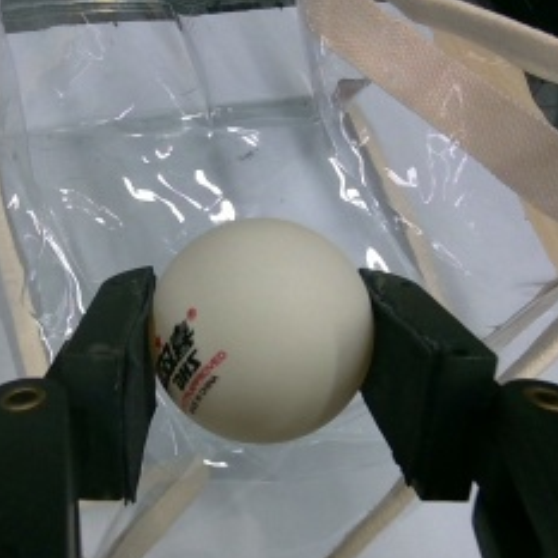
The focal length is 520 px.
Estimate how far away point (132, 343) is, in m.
0.077
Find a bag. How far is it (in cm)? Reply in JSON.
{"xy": [125, 125], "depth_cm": 31.6}
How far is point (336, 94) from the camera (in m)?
0.325
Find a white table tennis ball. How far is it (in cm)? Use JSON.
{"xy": [259, 298], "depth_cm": 8.2}
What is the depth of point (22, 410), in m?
0.065
